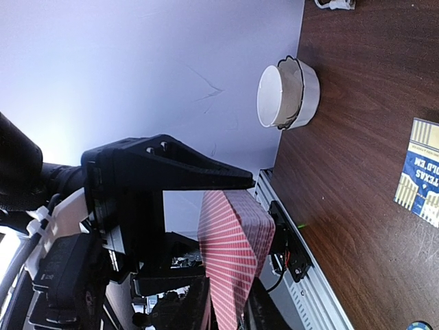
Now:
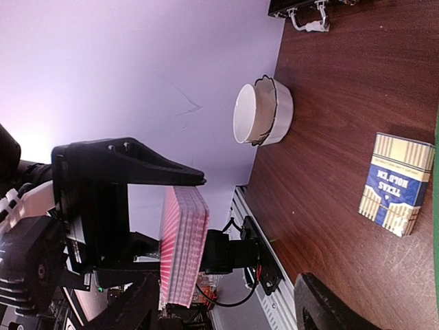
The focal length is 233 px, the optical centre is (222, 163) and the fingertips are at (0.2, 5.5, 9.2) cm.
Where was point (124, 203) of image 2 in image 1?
[160, 204]
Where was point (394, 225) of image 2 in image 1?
[432, 215]
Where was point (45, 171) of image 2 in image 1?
[72, 176]
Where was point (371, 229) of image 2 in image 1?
[406, 218]
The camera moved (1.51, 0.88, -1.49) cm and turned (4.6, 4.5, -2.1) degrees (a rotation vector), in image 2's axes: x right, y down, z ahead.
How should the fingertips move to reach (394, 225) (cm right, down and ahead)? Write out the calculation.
Same point in image 1: (432, 215)
Lens distortion: too large to triangulate
Estimated depth ~ 17.6 cm
Right of the camera ~ 16.5 cm
Down from the camera ~ 5.9 cm
Offset = (right, down, depth) - fingertips = (16.5, 5.9, 17.6) - (0.2, 5.5, 9.2) = (16.3, 0.4, 8.4) cm
Is that point where the fingertips would close? no
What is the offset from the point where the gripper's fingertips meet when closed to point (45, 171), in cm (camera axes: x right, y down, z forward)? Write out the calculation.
Same point in image 1: (72, 176)
Lens distortion: too large to triangulate
Estimated depth ~ 15.6 cm
Right of the camera ~ -14.9 cm
Down from the camera ~ 0.7 cm
Offset = (right, down, depth) - fingertips = (-14.9, 0.7, 15.6) - (0.2, 5.5, 9.2) = (-15.1, -4.8, 6.4) cm
Is that point where the fingertips would close? no
